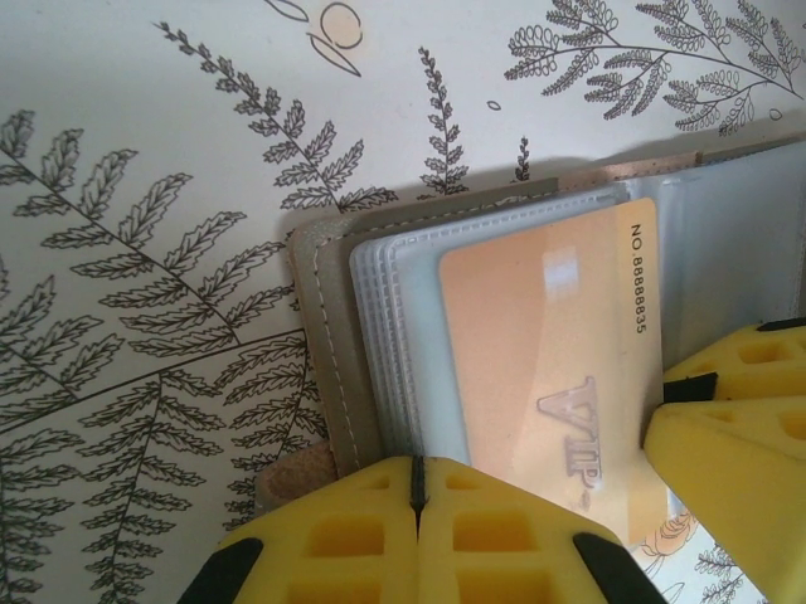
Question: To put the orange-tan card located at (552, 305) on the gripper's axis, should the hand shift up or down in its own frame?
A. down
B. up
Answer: B. up

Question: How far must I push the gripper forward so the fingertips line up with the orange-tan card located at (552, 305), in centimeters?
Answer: 1.9 cm

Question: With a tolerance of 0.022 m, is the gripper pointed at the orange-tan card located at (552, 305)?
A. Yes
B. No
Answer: B. No

